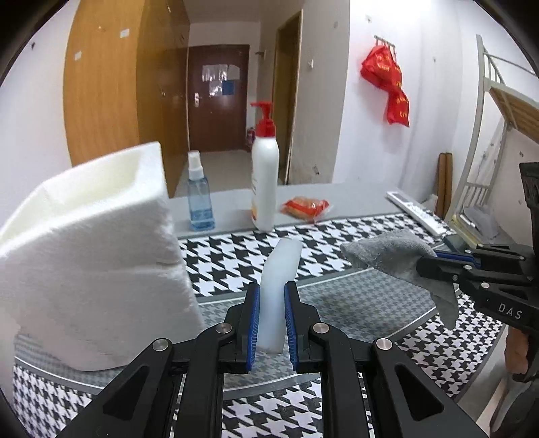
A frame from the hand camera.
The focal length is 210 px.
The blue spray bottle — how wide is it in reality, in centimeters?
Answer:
3.4
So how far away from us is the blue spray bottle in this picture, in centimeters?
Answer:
32.0
